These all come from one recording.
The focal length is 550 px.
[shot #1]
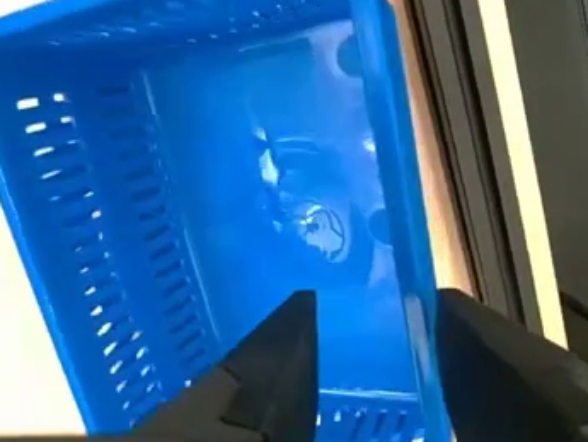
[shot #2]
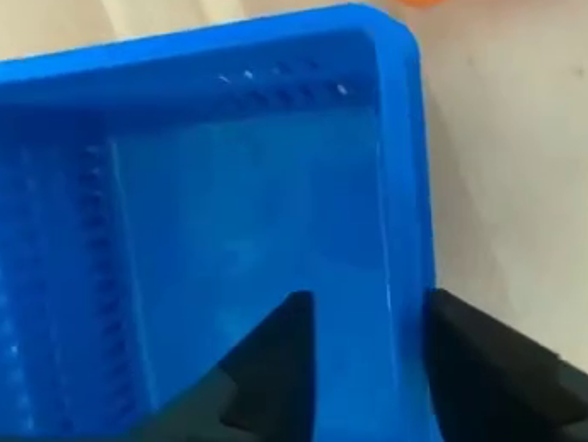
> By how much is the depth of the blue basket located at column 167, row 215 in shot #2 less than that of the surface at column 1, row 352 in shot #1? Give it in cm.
3.2 cm.
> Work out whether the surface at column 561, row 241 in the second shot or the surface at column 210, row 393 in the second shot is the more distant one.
The surface at column 561, row 241 in the second shot.
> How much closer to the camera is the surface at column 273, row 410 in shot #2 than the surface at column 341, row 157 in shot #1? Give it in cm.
10.6 cm.
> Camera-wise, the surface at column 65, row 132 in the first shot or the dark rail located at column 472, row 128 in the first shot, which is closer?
The surface at column 65, row 132 in the first shot.
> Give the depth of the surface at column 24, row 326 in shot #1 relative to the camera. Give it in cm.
22.9 cm.
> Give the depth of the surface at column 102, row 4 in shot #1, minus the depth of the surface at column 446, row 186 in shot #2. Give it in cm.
-6.3 cm.
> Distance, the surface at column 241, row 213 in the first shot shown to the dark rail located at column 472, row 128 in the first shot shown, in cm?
9.0 cm.
